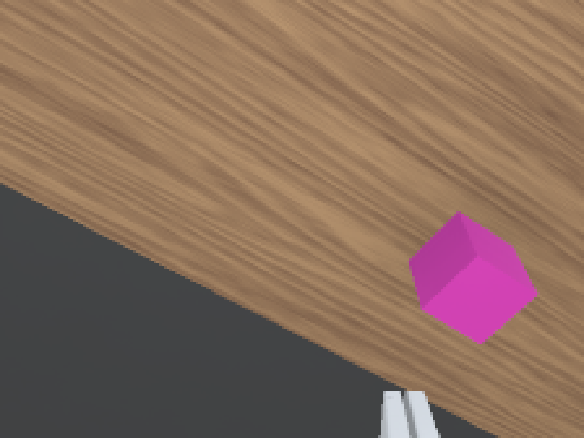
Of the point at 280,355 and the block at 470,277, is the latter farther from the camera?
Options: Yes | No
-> No
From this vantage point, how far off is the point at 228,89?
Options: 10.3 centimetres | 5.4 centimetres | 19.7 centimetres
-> 19.7 centimetres
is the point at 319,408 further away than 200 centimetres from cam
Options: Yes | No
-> No
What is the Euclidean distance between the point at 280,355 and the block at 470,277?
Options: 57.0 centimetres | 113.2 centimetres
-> 113.2 centimetres
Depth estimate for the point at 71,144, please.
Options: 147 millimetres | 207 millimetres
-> 207 millimetres
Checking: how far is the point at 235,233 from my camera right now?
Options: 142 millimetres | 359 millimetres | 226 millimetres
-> 226 millimetres
